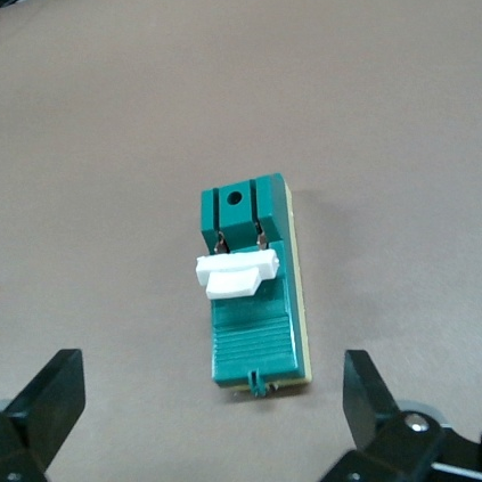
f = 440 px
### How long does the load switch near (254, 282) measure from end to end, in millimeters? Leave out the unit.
108

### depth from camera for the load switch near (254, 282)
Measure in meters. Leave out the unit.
0.202

